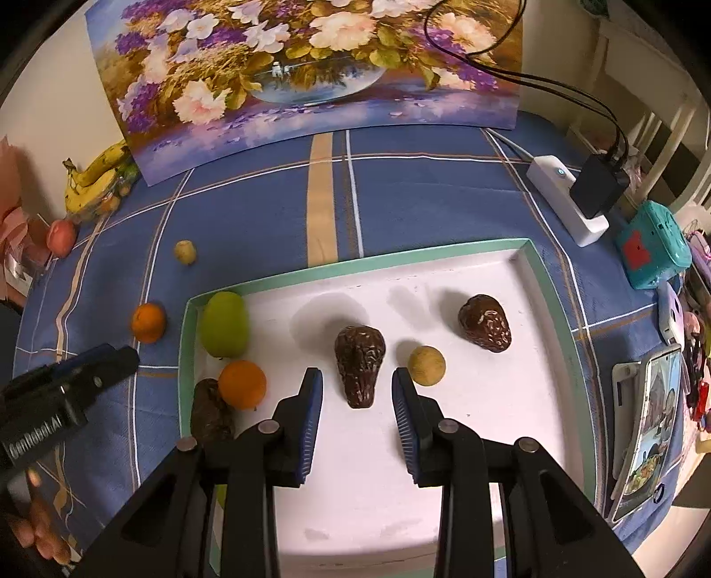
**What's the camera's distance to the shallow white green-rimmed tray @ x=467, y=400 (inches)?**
Approximately 6.8 in.

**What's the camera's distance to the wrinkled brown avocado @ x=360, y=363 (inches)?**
Approximately 6.5 in.

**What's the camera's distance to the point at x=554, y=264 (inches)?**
Approximately 7.9 in.

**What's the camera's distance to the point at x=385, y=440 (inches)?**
Approximately 6.6 in.

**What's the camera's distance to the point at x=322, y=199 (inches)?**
Approximately 9.8 in.

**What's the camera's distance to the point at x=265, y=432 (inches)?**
Approximately 2.8 in.

